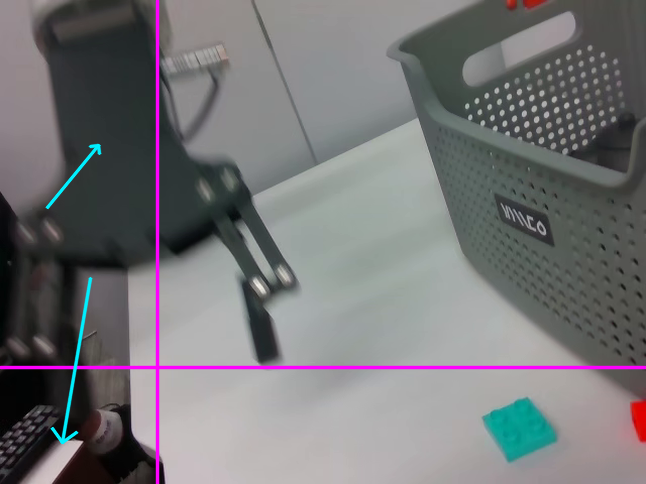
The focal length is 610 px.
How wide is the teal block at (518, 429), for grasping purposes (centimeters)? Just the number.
3.3

